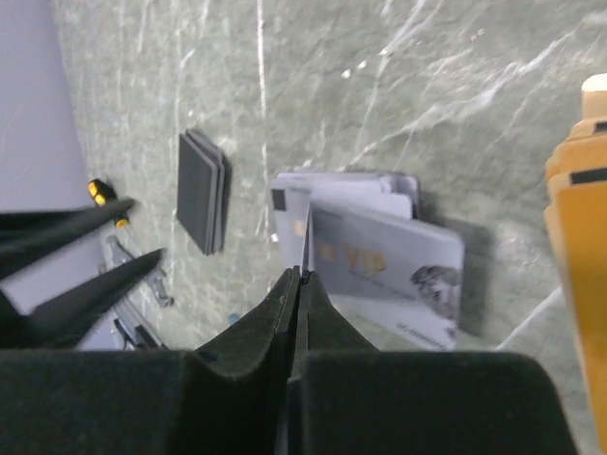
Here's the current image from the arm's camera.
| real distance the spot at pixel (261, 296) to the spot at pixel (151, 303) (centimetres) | 30.5 |
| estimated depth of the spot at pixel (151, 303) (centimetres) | 56.4 |
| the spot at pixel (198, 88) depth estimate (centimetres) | 30.8 |
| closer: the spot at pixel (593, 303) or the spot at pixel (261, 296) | spot at pixel (593, 303) |
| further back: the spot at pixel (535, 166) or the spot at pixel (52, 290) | spot at pixel (52, 290) |
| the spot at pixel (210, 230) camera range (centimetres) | 33.3 |
